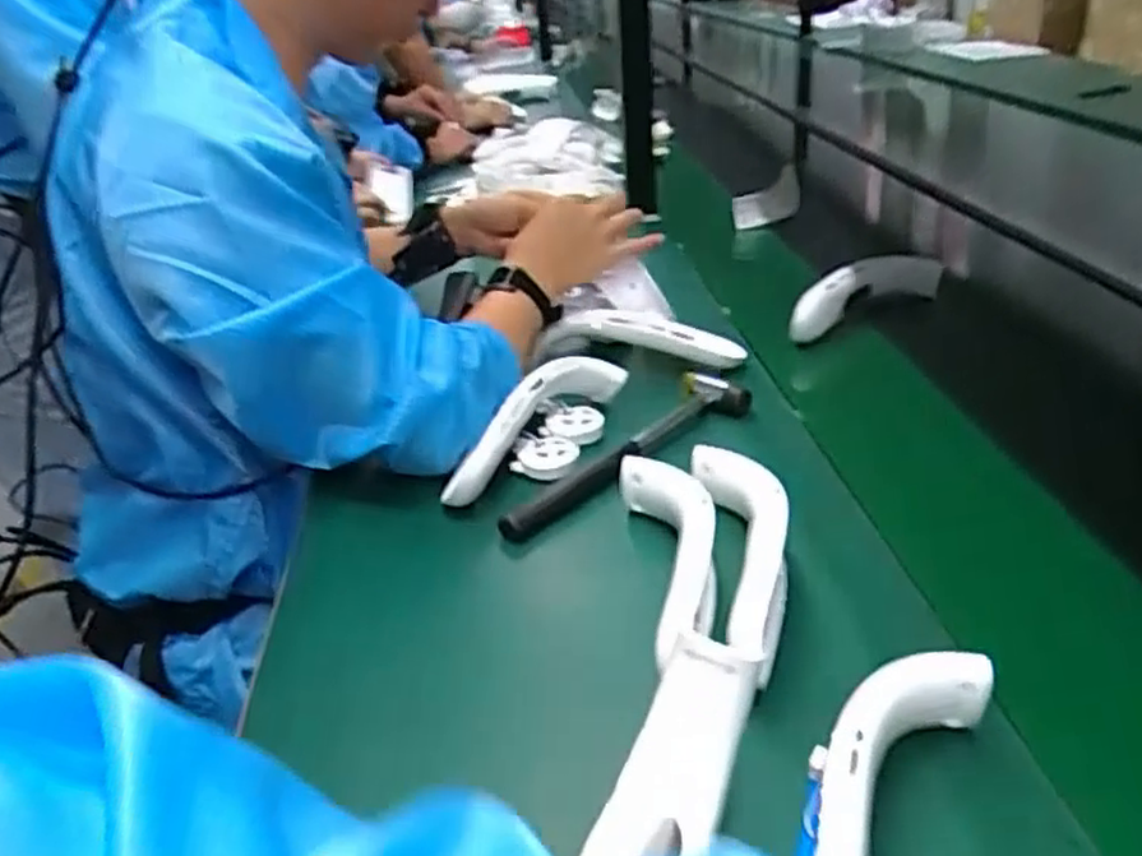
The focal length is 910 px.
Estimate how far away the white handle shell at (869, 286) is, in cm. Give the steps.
Endpoints: (789, 322), (943, 264)
True size ≈ 16.5 cm
Size in pixels = √((943 − 789)² + (322 − 264)²) = 165 px
Distance from the camera = focal length × true size ÷ size in pixels = 910 × 16.5 ÷ 165 = 91.0 cm
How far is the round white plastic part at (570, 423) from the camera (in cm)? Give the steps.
Endpoints: (545, 418), (603, 430)
True size ≈ 4.7 cm
Size in pixels = √((603 − 545)² + (430 − 418)²) = 59 px
Distance from the camera = focal length × true size ÷ size in pixels = 910 × 4.7 ÷ 59 = 72.5 cm
